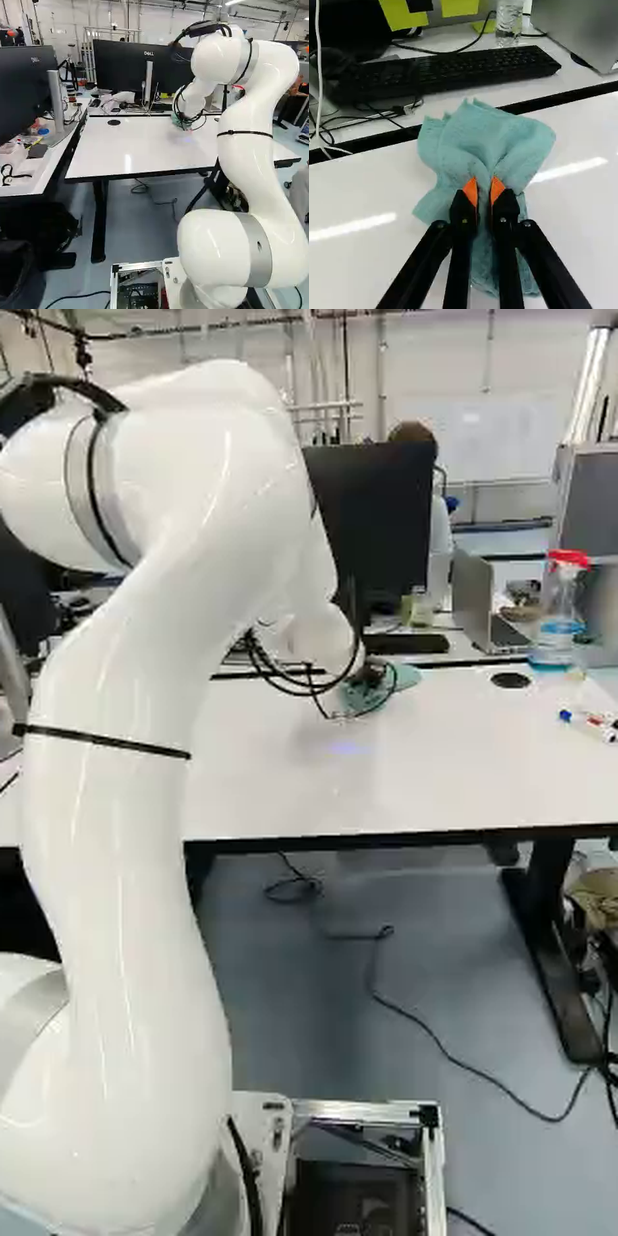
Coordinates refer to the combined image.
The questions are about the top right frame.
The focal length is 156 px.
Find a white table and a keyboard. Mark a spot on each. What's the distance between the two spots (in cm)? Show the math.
White table: pixel (582, 217), depth ≈ 19.3 cm
Keyboard: pixel (464, 68), depth ≈ 31.2 cm
Difference across the image ≈ 30.1 cm
Depth difference = 31.2 - 19.3 = 11.9 cm
Total distance = √(difference across the image² + depth difference²) = √(30.1² + 11.9²) = 32.4 cm
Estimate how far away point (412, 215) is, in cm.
19.5
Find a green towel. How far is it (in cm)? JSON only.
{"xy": [523, 142], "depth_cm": 18.9}
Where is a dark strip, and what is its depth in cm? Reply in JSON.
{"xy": [564, 97], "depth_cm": 32.0}
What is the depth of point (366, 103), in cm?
28.3
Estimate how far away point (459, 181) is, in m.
0.172
